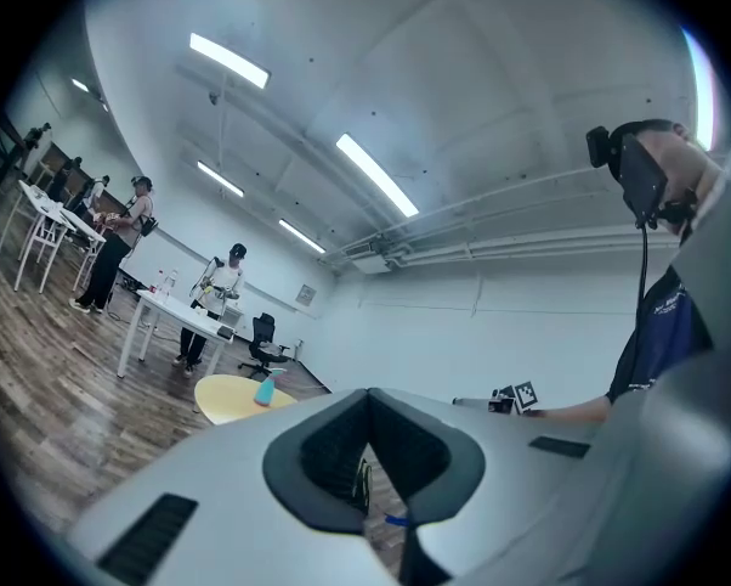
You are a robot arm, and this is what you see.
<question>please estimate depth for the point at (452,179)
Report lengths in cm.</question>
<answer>259.8 centimeters</answer>
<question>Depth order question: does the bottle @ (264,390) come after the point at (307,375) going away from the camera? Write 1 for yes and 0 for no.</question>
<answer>0</answer>
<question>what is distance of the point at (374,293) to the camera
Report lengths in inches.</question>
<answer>186.6 inches</answer>
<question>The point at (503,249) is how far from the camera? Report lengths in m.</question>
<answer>2.126 meters</answer>
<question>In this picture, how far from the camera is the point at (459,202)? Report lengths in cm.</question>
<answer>214.8 centimeters</answer>
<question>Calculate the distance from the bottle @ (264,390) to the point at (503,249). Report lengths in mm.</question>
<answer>2970 millimeters</answer>
